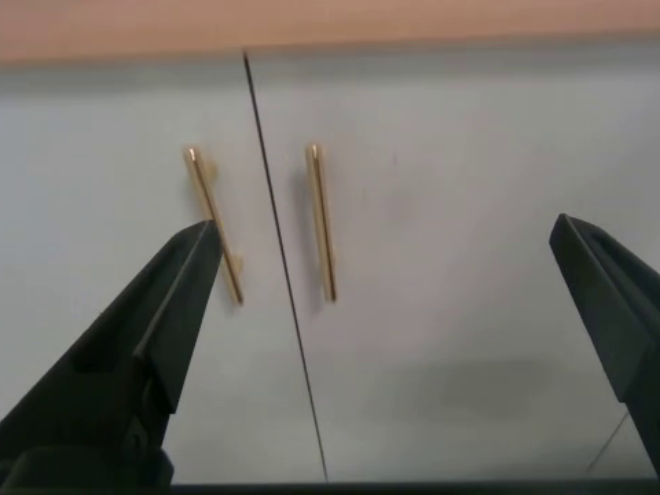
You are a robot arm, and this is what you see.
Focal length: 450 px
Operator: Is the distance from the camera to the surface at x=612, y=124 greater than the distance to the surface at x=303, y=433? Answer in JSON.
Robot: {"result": false}
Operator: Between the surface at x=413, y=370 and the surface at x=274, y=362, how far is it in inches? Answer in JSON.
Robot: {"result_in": 5.7}
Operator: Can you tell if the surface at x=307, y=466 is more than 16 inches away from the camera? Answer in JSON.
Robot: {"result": true}
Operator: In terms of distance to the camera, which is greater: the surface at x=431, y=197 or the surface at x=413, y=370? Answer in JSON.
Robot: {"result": "surface at x=413, y=370"}
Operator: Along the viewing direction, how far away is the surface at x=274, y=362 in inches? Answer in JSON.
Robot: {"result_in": 17.9}
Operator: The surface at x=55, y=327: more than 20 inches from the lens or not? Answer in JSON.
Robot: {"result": false}
